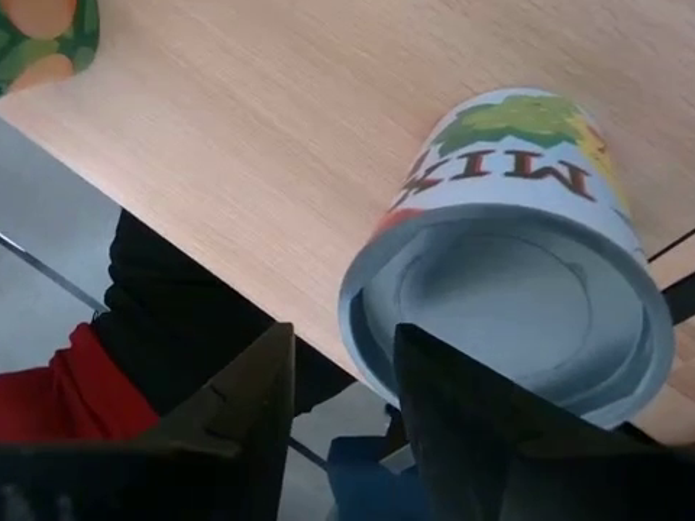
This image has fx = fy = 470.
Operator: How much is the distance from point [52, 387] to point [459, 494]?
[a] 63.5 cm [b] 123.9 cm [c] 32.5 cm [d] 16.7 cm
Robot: a
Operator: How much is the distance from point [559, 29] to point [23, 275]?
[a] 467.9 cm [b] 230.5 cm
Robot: b
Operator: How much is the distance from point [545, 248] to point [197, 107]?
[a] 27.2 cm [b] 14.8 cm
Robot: b
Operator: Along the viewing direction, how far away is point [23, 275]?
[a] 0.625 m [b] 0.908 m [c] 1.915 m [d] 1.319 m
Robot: c
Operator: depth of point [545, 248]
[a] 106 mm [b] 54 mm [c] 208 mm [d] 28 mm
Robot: a
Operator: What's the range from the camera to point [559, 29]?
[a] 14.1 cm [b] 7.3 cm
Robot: a
